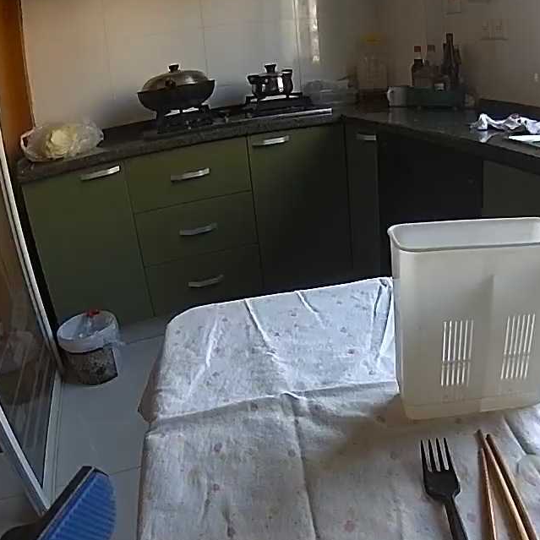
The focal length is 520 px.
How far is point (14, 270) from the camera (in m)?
1.483
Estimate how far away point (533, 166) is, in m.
1.054
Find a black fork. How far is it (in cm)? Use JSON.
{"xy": [452, 524], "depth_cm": 33.5}
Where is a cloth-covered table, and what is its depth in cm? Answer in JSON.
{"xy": [283, 537], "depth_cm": 34.0}
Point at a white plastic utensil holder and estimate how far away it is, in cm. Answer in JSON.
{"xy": [482, 317], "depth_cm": 39.1}
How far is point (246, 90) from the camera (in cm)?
224.4
